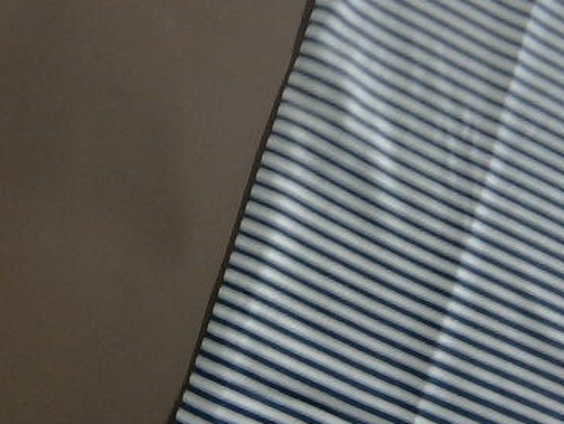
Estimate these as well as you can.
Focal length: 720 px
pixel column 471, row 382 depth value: 279 millimeters
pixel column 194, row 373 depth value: 248 millimeters
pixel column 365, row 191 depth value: 265 millimeters
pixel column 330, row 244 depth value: 261 millimeters
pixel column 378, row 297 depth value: 268 millimeters
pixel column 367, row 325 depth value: 267 millimeters
